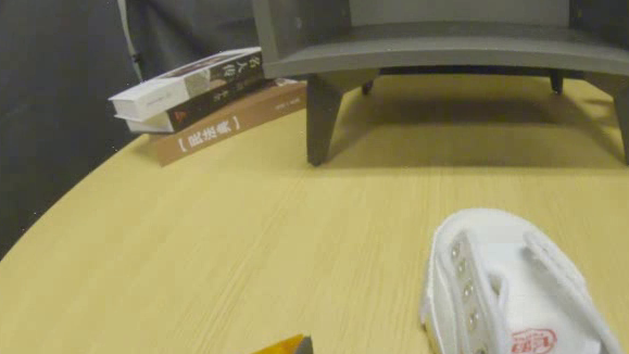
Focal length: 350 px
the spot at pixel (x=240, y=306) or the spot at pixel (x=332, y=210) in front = The spot at pixel (x=240, y=306)
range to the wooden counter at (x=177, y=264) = 27 cm
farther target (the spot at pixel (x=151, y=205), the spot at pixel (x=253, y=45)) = The spot at pixel (x=253, y=45)
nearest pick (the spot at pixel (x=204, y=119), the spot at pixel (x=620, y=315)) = The spot at pixel (x=620, y=315)
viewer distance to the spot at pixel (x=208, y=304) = 22 cm
